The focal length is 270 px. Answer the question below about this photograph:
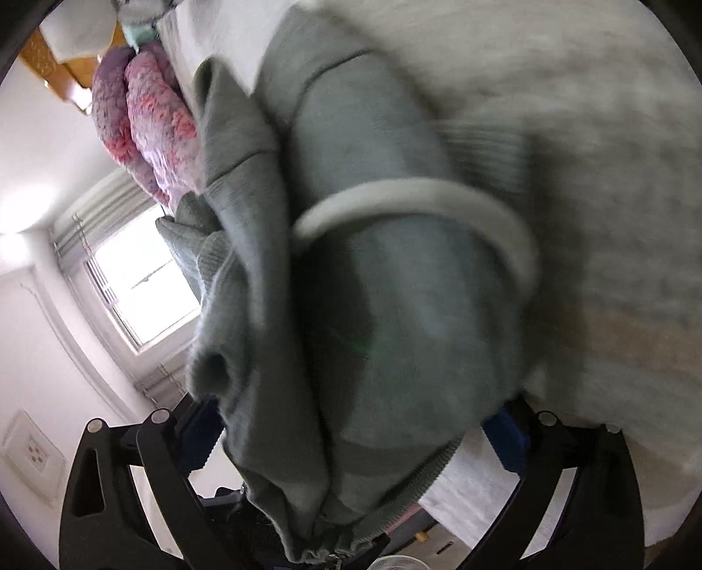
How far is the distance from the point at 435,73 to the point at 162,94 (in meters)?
0.749

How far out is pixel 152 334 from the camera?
279.6 cm

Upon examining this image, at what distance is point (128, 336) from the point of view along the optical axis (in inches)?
102.64

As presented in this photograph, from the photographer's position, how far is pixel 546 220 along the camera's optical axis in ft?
0.162

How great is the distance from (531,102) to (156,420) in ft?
0.449

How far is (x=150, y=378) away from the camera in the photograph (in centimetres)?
262.9

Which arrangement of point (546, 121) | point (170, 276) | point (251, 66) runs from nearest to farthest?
point (546, 121)
point (251, 66)
point (170, 276)

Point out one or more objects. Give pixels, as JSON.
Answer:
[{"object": "garment", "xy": [386, 307]}]

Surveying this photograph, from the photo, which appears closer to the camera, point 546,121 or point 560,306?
point 546,121

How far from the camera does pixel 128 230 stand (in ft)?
7.855

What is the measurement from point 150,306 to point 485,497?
3.688 m

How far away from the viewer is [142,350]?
264.4cm

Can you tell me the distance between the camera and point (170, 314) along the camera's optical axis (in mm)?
2895

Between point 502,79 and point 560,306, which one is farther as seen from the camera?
point 560,306

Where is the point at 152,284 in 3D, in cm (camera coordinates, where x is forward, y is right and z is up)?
(271.3, -245.7, 2.3)

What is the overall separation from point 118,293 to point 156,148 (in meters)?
3.200

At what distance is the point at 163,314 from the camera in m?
2.842

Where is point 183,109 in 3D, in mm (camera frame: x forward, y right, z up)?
(458, -404, 428)
